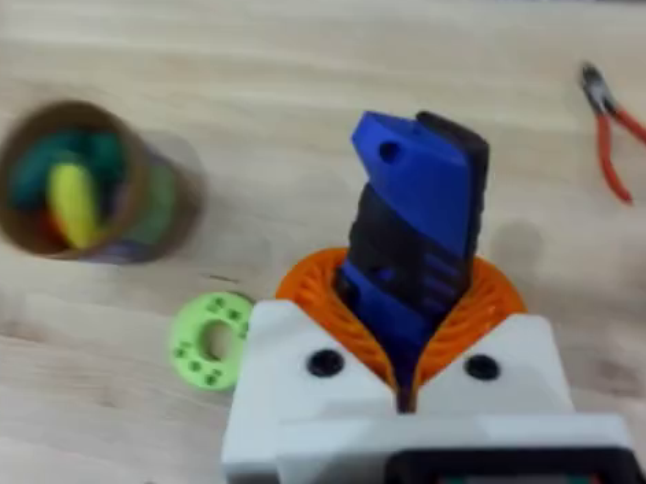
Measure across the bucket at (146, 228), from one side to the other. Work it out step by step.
Actual size ≈ 13.3 cm
Opposite edges: (37, 256), (136, 135)
Apparent size = √((136 - 37)² + (256 - 135)²) = 156 px
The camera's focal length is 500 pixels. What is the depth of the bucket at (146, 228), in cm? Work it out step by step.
Depth = focal length × actual size / apparent size = 500 × 13.3 / 156 = 42.6 cm
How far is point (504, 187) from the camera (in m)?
0.478
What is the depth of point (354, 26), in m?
0.525
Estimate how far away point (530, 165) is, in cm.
47.8
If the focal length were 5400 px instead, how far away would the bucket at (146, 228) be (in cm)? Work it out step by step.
Depth = focal length × actual size / apparent size = 5400 × 13.3 / 156 = 460.4 cm
